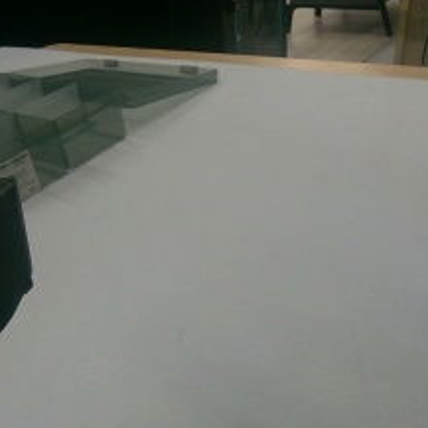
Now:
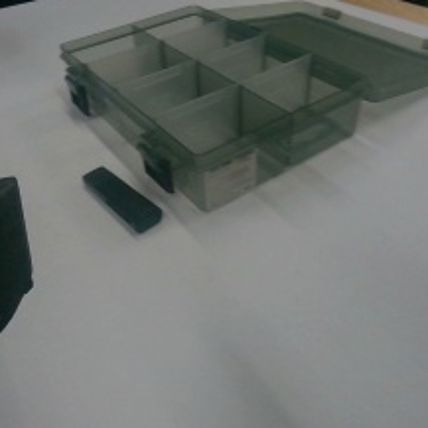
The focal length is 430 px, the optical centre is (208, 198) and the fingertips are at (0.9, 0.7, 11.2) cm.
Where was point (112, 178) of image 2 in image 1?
out of view
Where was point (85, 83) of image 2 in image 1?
out of view
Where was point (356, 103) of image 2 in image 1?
[114, 111]
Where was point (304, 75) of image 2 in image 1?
[76, 102]
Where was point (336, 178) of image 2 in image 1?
[114, 168]
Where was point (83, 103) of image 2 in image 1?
out of view
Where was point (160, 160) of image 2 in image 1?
out of view
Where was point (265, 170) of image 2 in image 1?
[47, 174]
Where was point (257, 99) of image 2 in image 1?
[27, 119]
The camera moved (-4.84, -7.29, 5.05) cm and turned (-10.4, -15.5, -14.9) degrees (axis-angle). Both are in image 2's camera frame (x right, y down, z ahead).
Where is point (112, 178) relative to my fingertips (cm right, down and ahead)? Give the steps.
Match in image 1: out of view, so can't triangulate
Estimated depth ≈ 26.0 cm
Right of the camera = (x - centre x) * depth / focal length = (112 - 208) * 26.0 / 430 = -5.8 cm
Down from the camera = (y - centre y) * depth / focal length = (178 - 198) * 26.0 / 430 = -1.2 cm
From the fingertips = (right, down, depth) - fingertips = (-5.8, -1.2, 26.0) - (0.9, 0.7, 11.2) = (-6.7, -1.9, 14.8) cm
Would the fingertips close on that exact spot? no
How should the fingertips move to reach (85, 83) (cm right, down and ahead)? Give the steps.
Match in image 1: out of view, so can't triangulate
Estimated depth ≈ 30.7 cm
Right of the camera = (x - centre x) * depth / focal length = (85 - 208) * 30.7 / 430 = -8.8 cm
Down from the camera = (y - centre y) * depth / focal length = (83 - 198) * 30.7 / 430 = -8.2 cm
From the fingertips = (right, down, depth) - fingertips = (-8.8, -8.2, 30.7) - (0.9, 0.7, 11.2) = (-9.7, -8.9, 19.5) cm
Would the fingertips close on that exact spot? no
